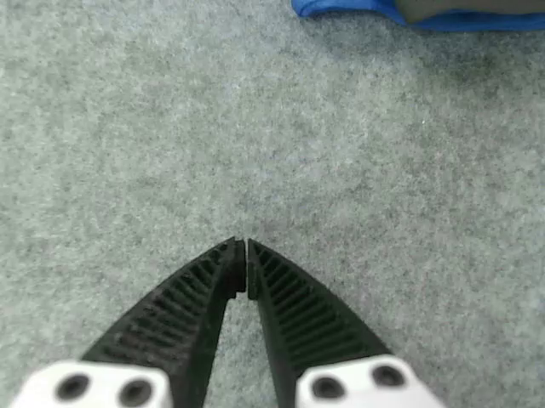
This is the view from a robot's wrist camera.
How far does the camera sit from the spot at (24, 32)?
The camera is 140 millimeters from the spot at (24, 32).
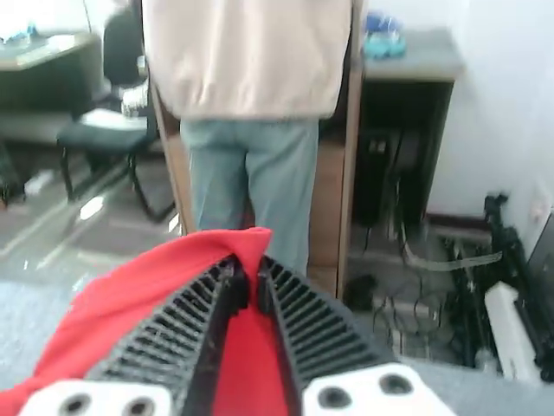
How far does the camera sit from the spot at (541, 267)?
The camera is 1075 millimeters from the spot at (541, 267).
